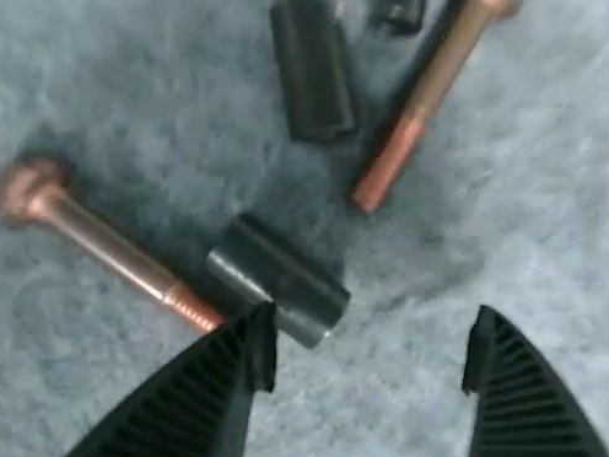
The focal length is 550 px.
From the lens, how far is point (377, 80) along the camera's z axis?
14.5cm

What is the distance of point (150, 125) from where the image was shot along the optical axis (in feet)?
0.46

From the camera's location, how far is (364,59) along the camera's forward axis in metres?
0.14

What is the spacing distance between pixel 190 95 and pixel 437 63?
6.3 cm

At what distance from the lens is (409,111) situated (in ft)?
0.45

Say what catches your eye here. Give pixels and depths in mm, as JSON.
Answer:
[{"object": "grey mat", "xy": [602, 167], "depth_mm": 151}]

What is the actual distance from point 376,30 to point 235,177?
5.4cm

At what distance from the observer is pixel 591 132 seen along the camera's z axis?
151 mm

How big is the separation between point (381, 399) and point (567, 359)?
0.05 metres

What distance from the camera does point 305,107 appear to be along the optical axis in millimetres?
130

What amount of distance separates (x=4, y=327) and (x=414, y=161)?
0.11m

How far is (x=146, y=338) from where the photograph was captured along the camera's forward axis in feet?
0.45

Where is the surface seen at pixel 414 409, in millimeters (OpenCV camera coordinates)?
(29, 47, 145)

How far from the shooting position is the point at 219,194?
141 mm

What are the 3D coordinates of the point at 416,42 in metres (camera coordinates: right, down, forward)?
(0.030, -0.050, 0.146)
